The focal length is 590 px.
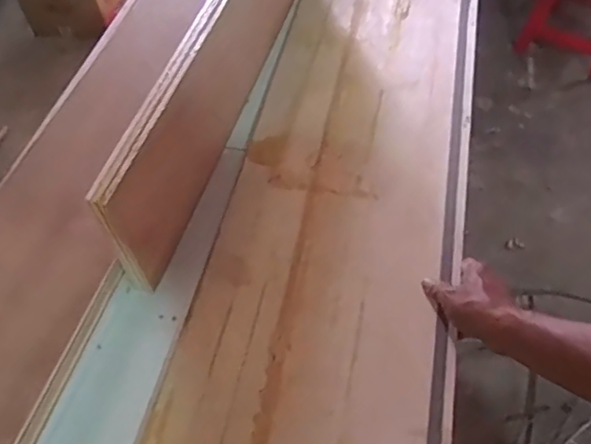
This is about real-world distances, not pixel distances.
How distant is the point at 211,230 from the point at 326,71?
13.51 inches

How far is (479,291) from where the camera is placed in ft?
2.030

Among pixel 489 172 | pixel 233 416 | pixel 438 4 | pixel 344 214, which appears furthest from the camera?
pixel 489 172

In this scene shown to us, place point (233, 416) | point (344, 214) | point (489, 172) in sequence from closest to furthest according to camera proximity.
point (233, 416)
point (344, 214)
point (489, 172)

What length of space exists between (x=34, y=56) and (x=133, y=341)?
2.029m

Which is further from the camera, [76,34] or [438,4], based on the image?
[76,34]

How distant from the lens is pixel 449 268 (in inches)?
28.43

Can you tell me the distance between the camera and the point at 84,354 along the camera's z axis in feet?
2.246

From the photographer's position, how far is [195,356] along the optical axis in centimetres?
66.4

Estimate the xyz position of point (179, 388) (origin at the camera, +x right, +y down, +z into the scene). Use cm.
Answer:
(-12.6, 18.1, 63.9)

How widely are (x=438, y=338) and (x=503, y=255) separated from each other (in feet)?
3.634

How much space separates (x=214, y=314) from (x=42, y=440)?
221 mm

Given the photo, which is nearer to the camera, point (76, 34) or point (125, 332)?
point (125, 332)

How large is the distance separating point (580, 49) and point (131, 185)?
83.75 inches

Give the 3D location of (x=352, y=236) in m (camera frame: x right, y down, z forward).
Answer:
(0.073, 0.019, 0.763)

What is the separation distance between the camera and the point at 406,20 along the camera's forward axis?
1044mm

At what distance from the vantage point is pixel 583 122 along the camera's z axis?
2.020 meters

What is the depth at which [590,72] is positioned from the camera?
217.5 centimetres

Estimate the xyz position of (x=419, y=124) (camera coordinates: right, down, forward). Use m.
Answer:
(0.187, -0.147, 0.897)

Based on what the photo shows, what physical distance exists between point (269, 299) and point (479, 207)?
1.202 metres

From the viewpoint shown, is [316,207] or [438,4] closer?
[316,207]

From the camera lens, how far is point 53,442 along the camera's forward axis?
61.8cm

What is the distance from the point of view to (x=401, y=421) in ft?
2.028
